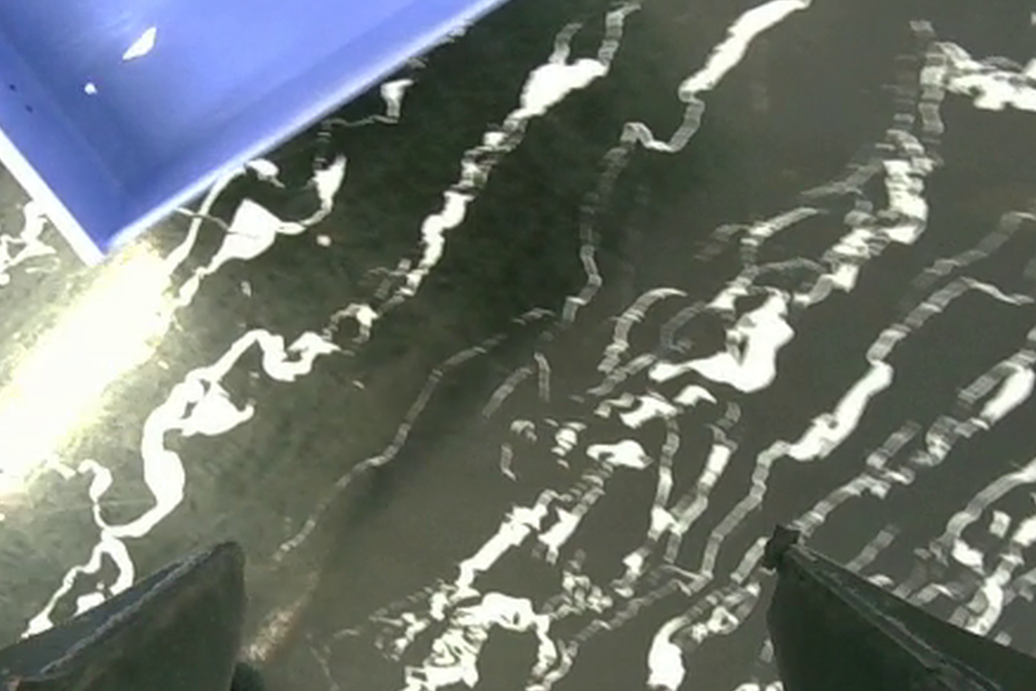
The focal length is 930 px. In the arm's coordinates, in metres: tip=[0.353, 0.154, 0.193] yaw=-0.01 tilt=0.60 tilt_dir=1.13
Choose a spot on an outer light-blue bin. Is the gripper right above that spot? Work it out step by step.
Outer light-blue bin: pixel (131, 27)
Where the gripper would land: (360, 335)
Error right in the picture ~ -0.060 m
Error up in the picture ~ 0.095 m
Picture right, in the arm's axes = (cos(yaw), sin(yaw)) = (cos(-0.01), sin(-0.01)) = (1.000, -0.010)
Picture up, in the arm's axes = (-sin(yaw), cos(yaw)) = (0.010, 1.000)
Move = error right * picture right + error up * picture up = -0.060 * (1.000, -0.010) + 0.095 * (0.010, 1.000) = (-0.059, 0.096) m
Target = tip + move = (0.353, 0.154) + (-0.059, 0.096) = (0.294, 0.250) m
Distance to move = sqrt((-0.059)**2 + 0.096**2) = 0.113 m
Lined up (within 0.02 m)? 0.113 >= 0.02, so no
